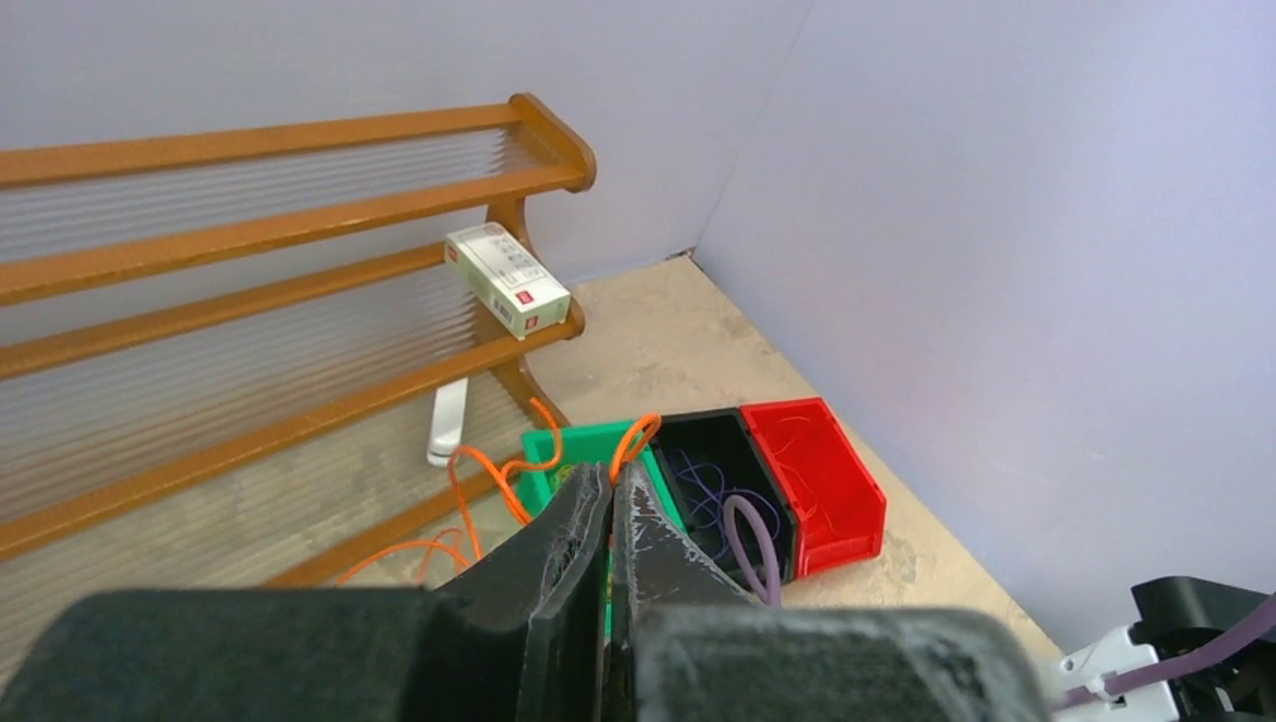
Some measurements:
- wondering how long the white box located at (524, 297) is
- close to 11.9 cm
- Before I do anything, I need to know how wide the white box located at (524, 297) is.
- I'd estimate 6.3 cm.
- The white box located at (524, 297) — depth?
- 54.4 cm.
